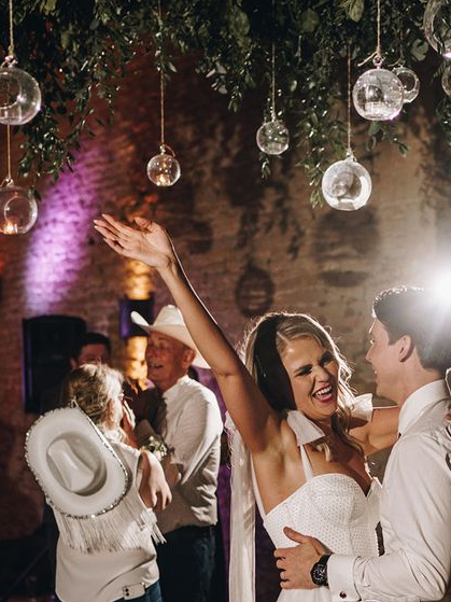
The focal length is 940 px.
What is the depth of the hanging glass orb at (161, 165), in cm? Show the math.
Opposite edges: (162, 143), (162, 187)
Actual span ≈ 17.2 cm
Apparent span = 187 − 143 = 44 px
Distance = focal length × actual span ÷ apparent span = 940 × 17.2 ÷ 44 = 367.5 cm
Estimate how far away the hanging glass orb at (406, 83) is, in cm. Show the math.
Opposite edges: (399, 65), (412, 102)
Actual span ≈ 13.6 cm
Apparent span = √((412 − 399)² + (102 − 65)²) = 39 px
Distance = focal length × actual span ÷ apparent span = 940 × 13.6 ÷ 39 = 327.8 cm
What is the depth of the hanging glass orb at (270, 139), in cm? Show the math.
Opposite edges: (272, 118), (272, 156)
Actual span ≈ 14.1 cm
Apparent span = 156 − 118 = 38 px
Distance = focal length × actual span ÷ apparent span = 940 × 14.1 ÷ 38 = 348.8 cm
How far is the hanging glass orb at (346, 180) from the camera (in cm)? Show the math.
Opposite edges: (347, 150), (347, 211)
Actual span ≈ 19.6 cm
Apparent span = 211 − 150 = 61 px
Distance = focal length × actual span ÷ apparent span = 940 × 19.6 ÷ 61 = 302.0 cm
